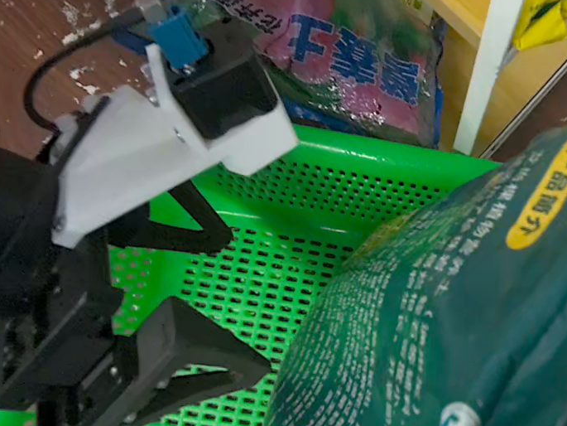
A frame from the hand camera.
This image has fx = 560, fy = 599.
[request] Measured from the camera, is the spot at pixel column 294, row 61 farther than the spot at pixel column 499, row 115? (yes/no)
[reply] No.
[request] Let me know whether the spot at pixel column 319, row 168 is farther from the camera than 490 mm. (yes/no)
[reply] No.
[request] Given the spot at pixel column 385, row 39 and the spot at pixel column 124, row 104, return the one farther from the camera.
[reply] spot at pixel column 385, row 39
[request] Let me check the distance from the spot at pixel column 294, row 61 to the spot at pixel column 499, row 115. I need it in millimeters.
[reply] 154
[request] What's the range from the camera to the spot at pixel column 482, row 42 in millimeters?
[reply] 206
